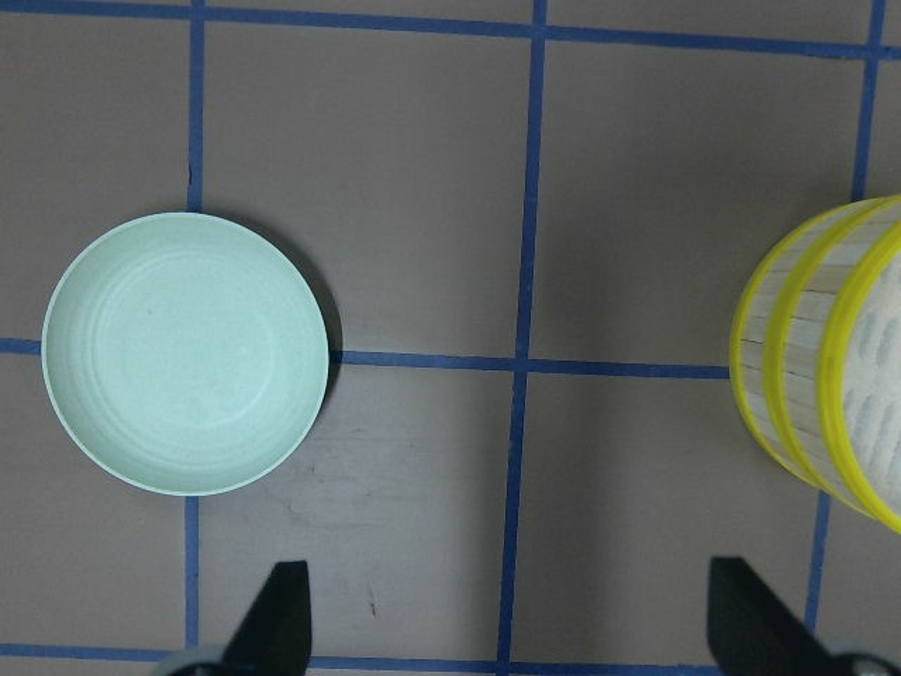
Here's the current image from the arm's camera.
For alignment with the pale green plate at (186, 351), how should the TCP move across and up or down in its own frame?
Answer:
left 8 inches, then up 1 inch
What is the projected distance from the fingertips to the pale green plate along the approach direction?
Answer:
13 inches
